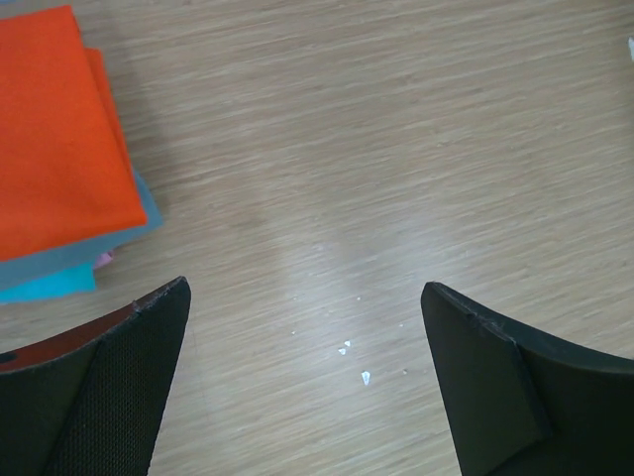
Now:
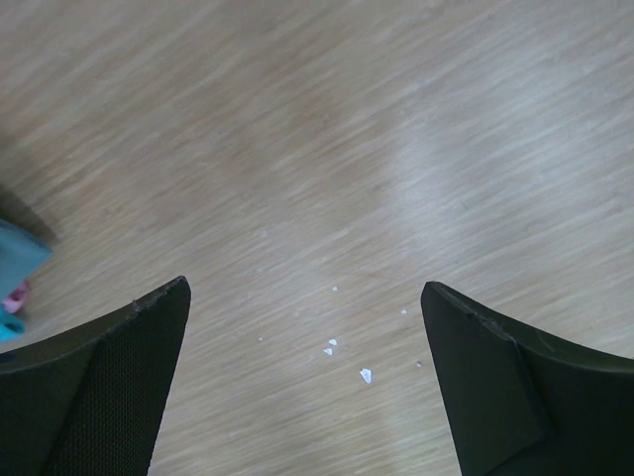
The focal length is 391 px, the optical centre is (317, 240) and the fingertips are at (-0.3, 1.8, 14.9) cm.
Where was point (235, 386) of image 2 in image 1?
[258, 376]
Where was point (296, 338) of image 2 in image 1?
[321, 336]
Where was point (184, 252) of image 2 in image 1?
[259, 249]
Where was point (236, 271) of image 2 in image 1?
[292, 271]
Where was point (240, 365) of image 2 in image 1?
[269, 355]
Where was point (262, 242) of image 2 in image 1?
[317, 253]
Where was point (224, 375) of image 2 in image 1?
[252, 363]
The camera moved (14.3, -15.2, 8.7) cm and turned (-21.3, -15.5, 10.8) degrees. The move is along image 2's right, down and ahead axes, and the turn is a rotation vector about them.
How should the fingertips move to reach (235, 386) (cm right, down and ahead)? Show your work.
Same point in image 1: (258, 376)
Lens distortion: small
Corrected for the turn = (258, 376) rotated by (21.3, 15.5, -10.8) degrees = (377, 224)
Parallax in y = 224 - 386 = -162 px
Pixels from centre = 224 - 240 = -16 px
Depth = (focal length * move down - pixels from centre * move ahead) / parallax = (391 * (-15.2) - (-16) * 8.7) / (-162) = (-5943.2 - (-139.2)) / (-162) = -5804 / (-162) = 35.8 cm
Right of the camera ~ -7.6 cm
Down from the camera ~ 13.5 cm
Offset = (right, down, depth) - fingertips = (-7.6, 13.5, 35.8) - (-0.3, 1.8, 14.9) = (-7.3, 11.7, 20.9) cm
Would closing now pinch that exact spot? no
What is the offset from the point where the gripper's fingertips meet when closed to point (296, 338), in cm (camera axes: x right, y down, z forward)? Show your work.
Same point in image 1: (321, 336)
Lens distortion: small
Corrected for the turn = (321, 336) rotated by (21.3, 15.5, -10.8) degrees = (434, 176)
Parallax in y = 176 - 338 = -162 px
Pixels from centre = 176 - 240 = -64 px
Depth = (focal length * move down - pixels from centre * move ahead) / parallax = (391 * (-15.2) - (-64) * 8.7) / (-162) = (-5943.2 - (-556.8)) / (-162) = -5386.4 / (-162) = 33.2 cm
Right of the camera = (x - centre x) * depth / focal length = (296 - 317) * 33.2 / 391 = -1.8 cm
Down from the camera = (y - centre y) * depth / focal length = (338 - 240) * 33.2 / 391 = 8.3 cm
Offset = (right, down, depth) - fingertips = (-1.8, 8.3, 33.2) - (-0.3, 1.8, 14.9) = (-1.5, 6.5, 18.3) cm
Would closing now pinch that exact spot? no
